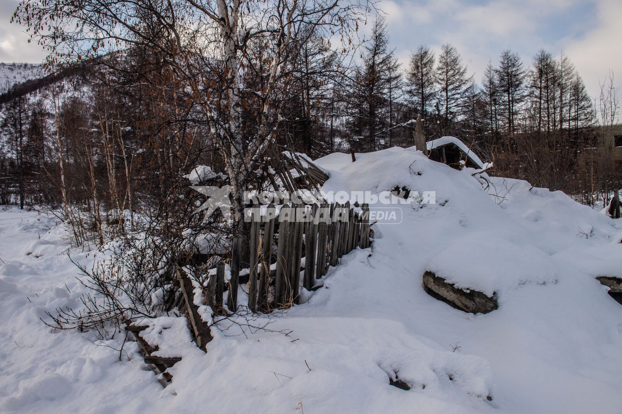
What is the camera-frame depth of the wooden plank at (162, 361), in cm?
227.1
